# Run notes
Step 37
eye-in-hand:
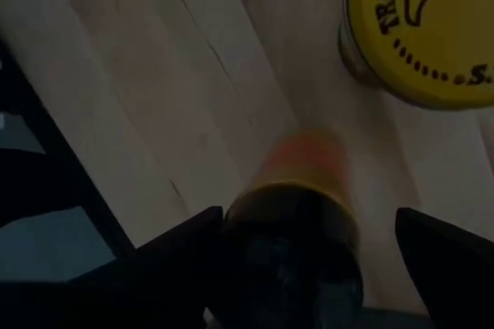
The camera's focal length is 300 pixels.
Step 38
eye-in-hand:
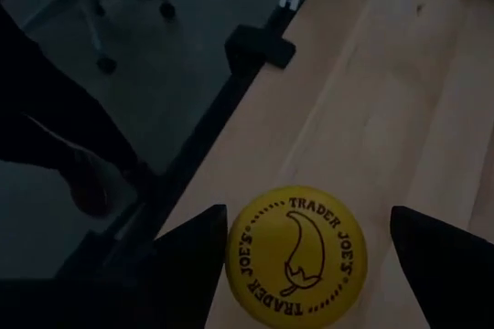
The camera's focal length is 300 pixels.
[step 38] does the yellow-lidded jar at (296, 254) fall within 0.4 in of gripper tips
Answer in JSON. {"result": false}
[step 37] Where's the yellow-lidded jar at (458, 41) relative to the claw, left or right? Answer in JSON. {"result": "right"}
